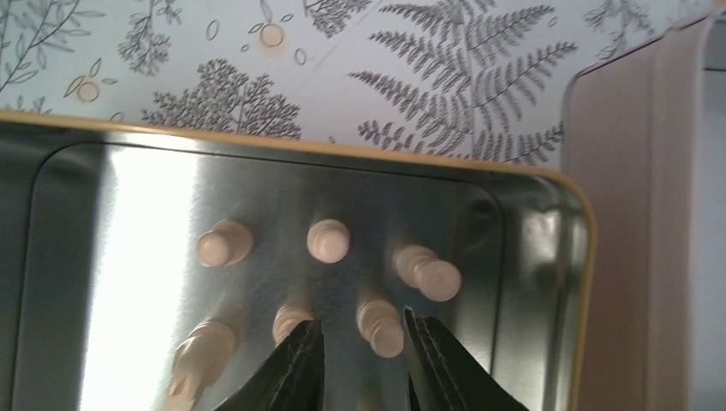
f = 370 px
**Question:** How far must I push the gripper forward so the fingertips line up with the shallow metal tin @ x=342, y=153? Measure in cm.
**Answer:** 1.8 cm.

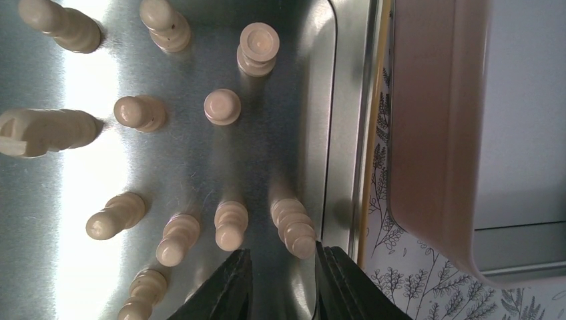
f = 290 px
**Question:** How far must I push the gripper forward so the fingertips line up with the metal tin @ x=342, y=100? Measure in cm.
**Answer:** 6.7 cm.

